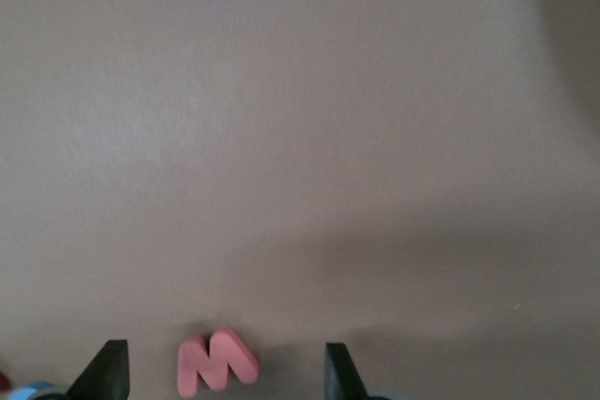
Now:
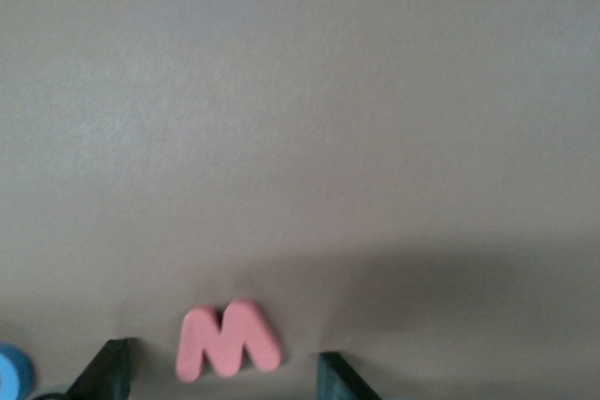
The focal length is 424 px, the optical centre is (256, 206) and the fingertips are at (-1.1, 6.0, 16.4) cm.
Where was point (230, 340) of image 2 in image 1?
[217, 362]
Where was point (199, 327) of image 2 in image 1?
[191, 354]
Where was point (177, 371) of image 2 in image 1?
[178, 389]
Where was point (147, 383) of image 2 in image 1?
out of view
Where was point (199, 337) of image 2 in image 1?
[192, 361]
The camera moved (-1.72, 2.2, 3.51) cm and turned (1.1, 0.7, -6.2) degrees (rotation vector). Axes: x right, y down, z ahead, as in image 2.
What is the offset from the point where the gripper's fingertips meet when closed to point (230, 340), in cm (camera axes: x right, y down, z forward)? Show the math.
Match in image 1: (217, 362)
Lens distortion: small
Without the rotation = (217, 362) rotated by (-1.1, -0.7, 6.2) degrees = (194, 366)
Parallax in x = 194 - 230 = -36 px
Pixels from centre = 194 - 256 = -62 px
Depth = (focal length × move right - pixels from centre × move ahead) / parallax = (424 × (-1.72) - (-62) × 3.51) / (-36) = (-729.28 - (-217.62)) / (-36) = -511.66 / (-36) = 14.2 cm
Right of the camera = (x - centre x) × depth / focal length = (230 - 256) × 14.2 / 424 = -0.9 cm
Down from the camera = (y - centre y) × depth / focal length = (340 - 206) × 14.2 / 424 = 4.5 cm
Offset = (right, down, depth) - fingertips = (-0.9, 4.5, 14.2) - (-1.1, 6.0, 16.4) = (0.2, -1.5, -2.2) cm
If I closed now, would that point be between the fingertips? maybe
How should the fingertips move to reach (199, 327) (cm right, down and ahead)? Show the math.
Match in image 1: (191, 354)
Lens distortion: small
Without the rotation = (191, 354) rotated by (-1.1, -0.7, 6.2) degrees = (169, 355)
Parallax in x = 169 - 199 = -30 px
Pixels from centre = 169 - 256 = -87 px
Depth = (focal length × move right - pixels from centre × move ahead) / parallax = (424 × (-1.72) - (-87) × 3.51) / (-30) = (-729.28 - (-305.37)) / (-30) = -423.91 / (-30) = 14.1 cm
Right of the camera = (x - centre x) × depth / focal length = (199 - 256) × 14.1 / 424 = -1.9 cm
Down from the camera = (y - centre y) × depth / focal length = (327 - 206) × 14.1 / 424 = 4.0 cm
Offset = (right, down, depth) - fingertips = (-1.9, 4.0, 14.1) - (-1.1, 6.0, 16.4) = (-0.8, -2.0, -2.3) cm
If I closed now, would that point be between the fingertips? no
